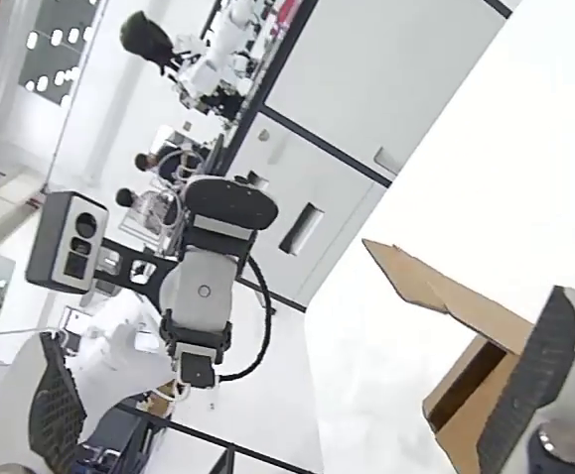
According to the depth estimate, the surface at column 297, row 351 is 8.9 ft from the camera.
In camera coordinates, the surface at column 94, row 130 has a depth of 21.9 ft.
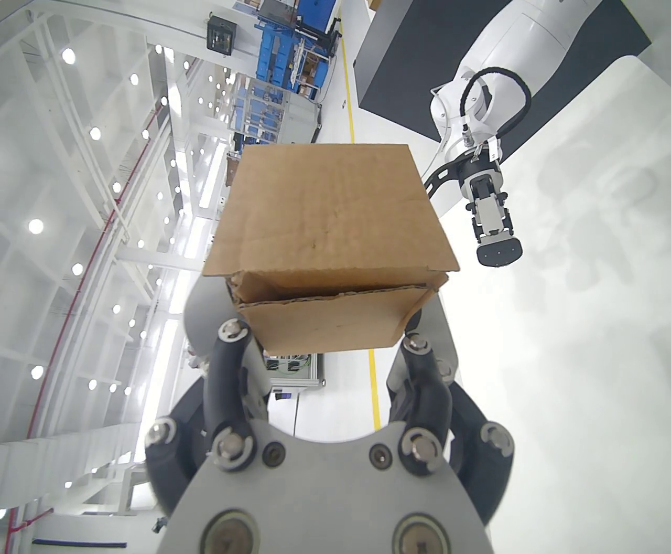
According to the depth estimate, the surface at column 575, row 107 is 1.5 ft from the camera.
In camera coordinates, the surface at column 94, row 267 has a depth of 19.7 ft.
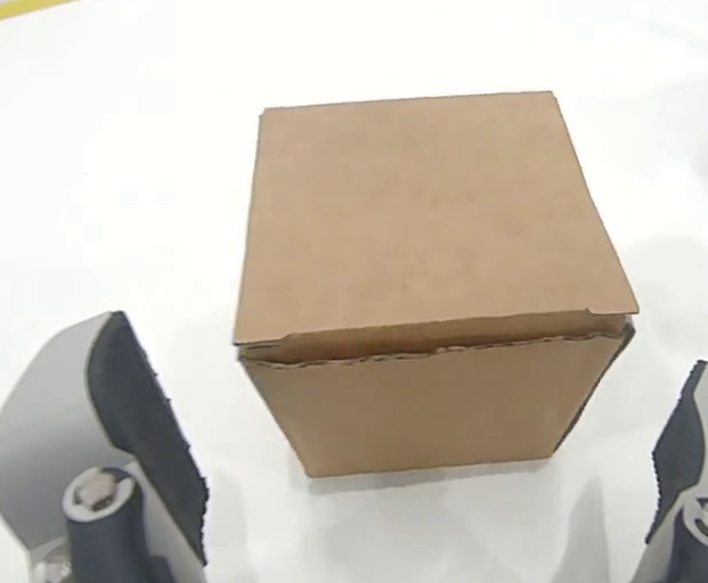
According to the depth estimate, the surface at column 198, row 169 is 0.9 ft from the camera.
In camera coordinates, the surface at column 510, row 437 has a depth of 0.5 ft.
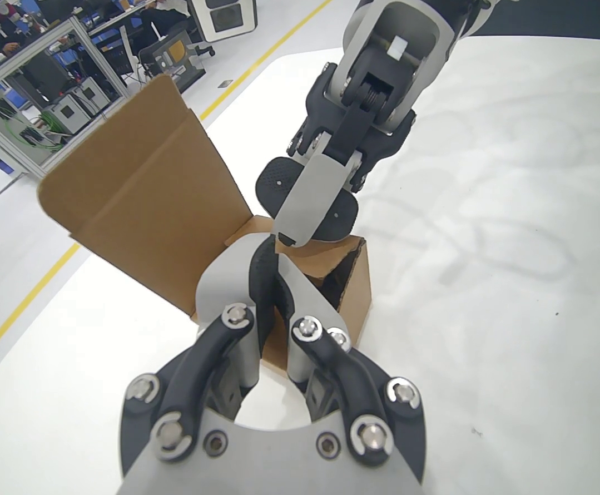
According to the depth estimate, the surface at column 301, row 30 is 8.5 ft from the camera.
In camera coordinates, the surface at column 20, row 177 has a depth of 8.8 ft.
